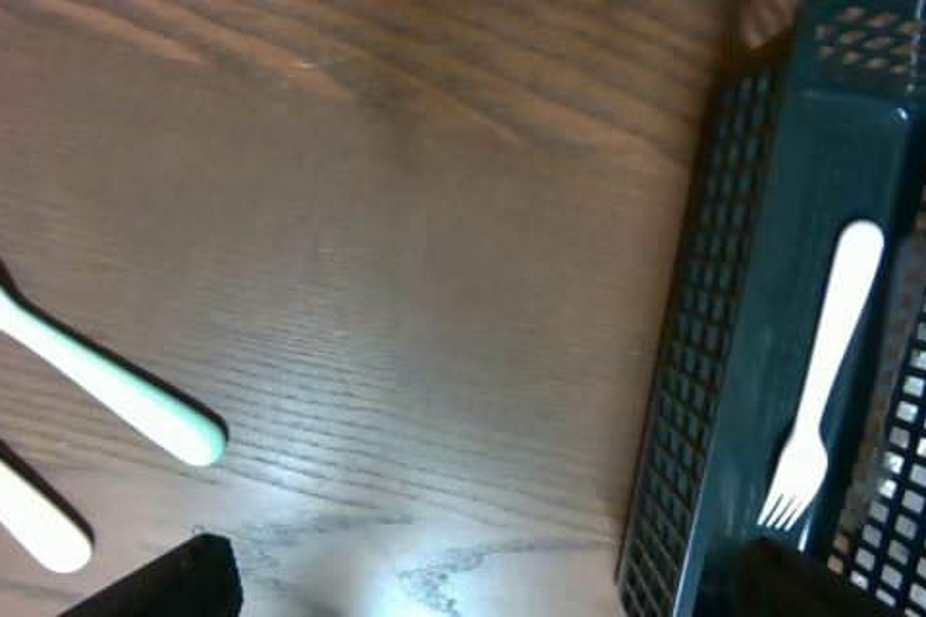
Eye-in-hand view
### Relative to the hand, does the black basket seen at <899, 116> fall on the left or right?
right

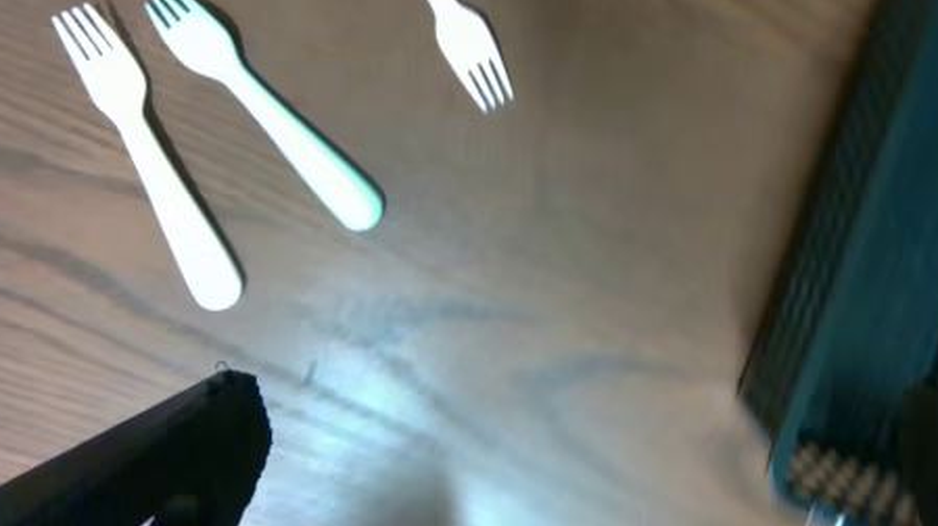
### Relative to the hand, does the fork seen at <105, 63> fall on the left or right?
left

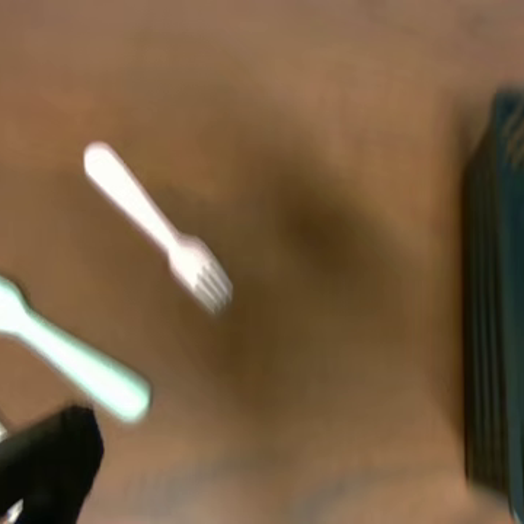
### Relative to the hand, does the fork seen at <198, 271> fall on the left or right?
left

